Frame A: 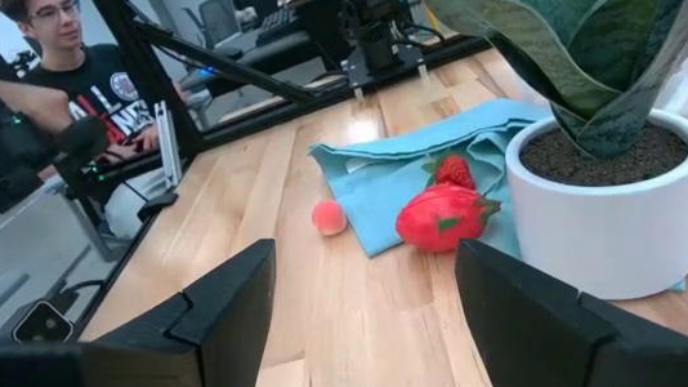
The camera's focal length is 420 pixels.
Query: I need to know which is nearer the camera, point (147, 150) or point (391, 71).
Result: Point (391, 71) is closest.
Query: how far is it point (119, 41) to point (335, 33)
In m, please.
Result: My estimate is 0.486 m.
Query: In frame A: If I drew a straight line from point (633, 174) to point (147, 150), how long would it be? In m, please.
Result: I'd say 0.791 m.
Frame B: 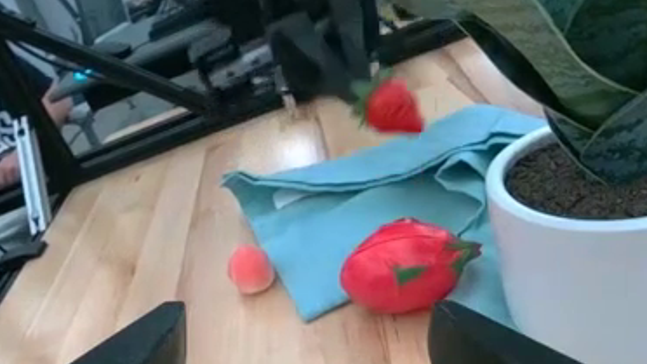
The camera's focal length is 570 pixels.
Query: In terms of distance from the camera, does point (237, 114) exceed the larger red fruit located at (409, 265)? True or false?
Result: true
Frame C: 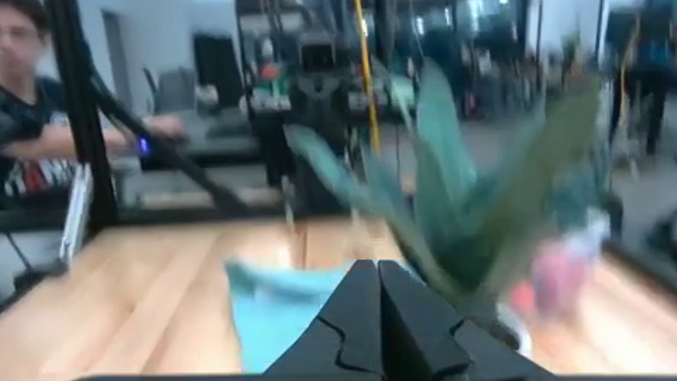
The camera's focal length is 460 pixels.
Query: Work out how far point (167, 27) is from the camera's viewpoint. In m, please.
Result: 4.232 m from the camera.
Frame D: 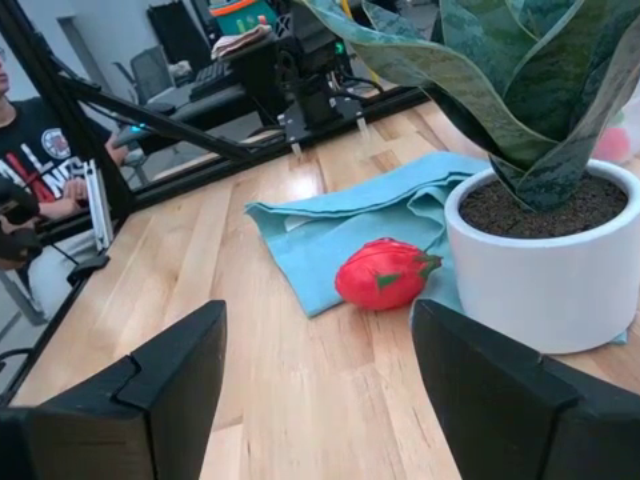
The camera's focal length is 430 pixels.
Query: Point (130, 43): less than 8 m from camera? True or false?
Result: true
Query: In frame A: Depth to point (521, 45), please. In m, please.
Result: 0.182 m, roughly.
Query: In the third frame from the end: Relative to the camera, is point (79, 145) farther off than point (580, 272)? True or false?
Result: true
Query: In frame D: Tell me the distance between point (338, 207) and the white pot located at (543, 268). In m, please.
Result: Estimated: 0.254 m.
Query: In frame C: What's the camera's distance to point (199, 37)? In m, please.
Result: The camera is 4.252 m from point (199, 37).
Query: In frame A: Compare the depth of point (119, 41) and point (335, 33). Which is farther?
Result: The more distant is point (335, 33).
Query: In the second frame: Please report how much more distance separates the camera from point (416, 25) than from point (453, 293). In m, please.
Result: Roughly 0.414 m farther from the camera.
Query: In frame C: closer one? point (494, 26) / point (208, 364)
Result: The nearer one is point (208, 364).
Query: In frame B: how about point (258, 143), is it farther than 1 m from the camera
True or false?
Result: false
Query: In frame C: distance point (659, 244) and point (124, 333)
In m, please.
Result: approx 1.105 m
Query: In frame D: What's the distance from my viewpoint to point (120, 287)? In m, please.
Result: Estimated at 0.513 m.
